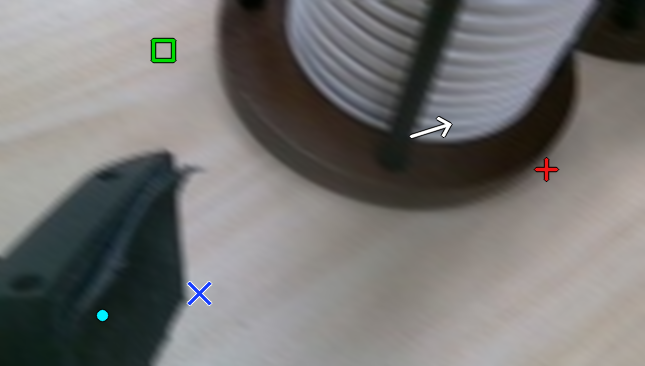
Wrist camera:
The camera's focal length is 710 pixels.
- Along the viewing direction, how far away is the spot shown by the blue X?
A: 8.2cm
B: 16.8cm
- B
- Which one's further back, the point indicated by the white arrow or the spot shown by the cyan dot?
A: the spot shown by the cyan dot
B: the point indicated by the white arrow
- B
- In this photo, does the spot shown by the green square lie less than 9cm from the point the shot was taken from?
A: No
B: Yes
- A
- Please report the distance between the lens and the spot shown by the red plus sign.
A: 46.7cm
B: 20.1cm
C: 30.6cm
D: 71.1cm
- B
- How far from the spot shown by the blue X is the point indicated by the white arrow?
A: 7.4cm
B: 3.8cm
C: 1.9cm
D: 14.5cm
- A
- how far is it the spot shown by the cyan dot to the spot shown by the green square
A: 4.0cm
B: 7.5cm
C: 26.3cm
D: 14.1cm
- D
